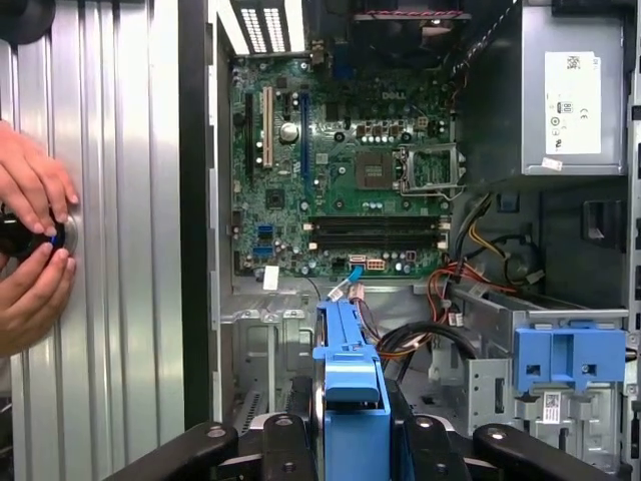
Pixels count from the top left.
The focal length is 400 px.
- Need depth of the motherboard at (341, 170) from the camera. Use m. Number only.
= 0.438
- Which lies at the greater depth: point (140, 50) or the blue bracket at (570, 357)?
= point (140, 50)
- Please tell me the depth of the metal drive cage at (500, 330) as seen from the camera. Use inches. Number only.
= 12.7
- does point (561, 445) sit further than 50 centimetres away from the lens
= no
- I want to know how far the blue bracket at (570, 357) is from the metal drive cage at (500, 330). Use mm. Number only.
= 52
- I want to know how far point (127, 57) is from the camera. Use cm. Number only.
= 45.5
